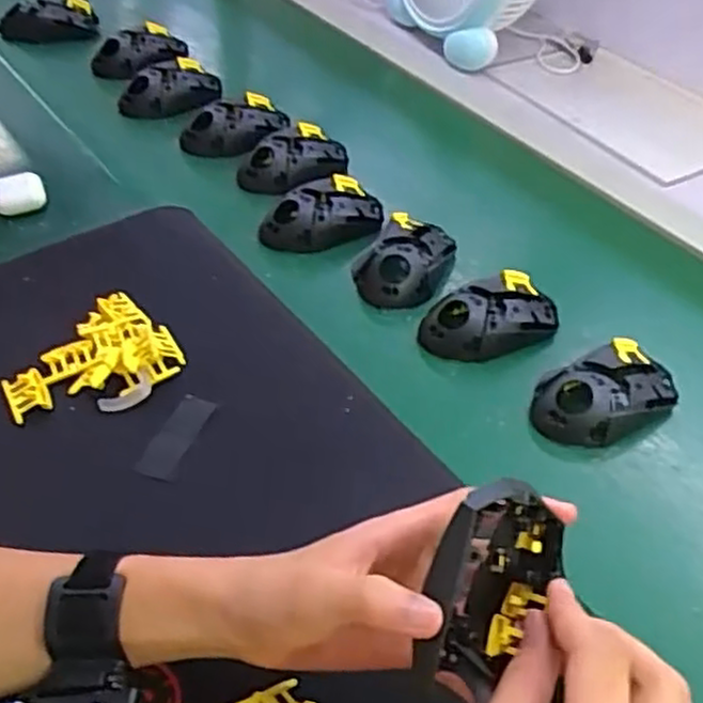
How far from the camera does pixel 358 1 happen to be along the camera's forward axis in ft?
3.66

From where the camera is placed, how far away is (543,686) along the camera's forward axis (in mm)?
300

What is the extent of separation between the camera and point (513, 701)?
299mm

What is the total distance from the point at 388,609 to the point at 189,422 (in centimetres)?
27.0

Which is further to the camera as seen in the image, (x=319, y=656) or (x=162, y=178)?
(x=162, y=178)

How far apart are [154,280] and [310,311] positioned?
0.13 meters

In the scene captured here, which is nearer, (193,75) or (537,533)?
(537,533)

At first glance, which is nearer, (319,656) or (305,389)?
(319,656)

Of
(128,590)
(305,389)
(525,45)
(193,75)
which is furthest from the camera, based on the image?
(525,45)

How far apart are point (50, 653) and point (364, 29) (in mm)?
879

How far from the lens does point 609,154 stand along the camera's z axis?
866 millimetres

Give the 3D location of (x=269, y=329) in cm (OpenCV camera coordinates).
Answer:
(-6.1, -1.6, 59.4)

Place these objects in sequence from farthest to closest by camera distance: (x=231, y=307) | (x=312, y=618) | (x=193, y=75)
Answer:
(x=193, y=75) > (x=231, y=307) > (x=312, y=618)

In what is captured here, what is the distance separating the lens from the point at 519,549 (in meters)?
0.35

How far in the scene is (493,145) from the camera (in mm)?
857

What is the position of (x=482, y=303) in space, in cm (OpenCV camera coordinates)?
(10.2, -3.7, 61.2)

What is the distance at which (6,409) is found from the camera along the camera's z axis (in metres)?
0.54

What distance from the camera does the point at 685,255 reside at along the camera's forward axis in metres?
0.72

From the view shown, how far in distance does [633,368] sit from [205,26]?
79.5cm

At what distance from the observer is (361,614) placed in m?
0.32

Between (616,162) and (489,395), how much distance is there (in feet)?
1.30

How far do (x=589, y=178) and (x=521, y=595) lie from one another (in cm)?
59.0

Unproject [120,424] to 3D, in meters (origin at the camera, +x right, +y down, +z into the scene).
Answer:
(-0.159, 0.050, 0.545)
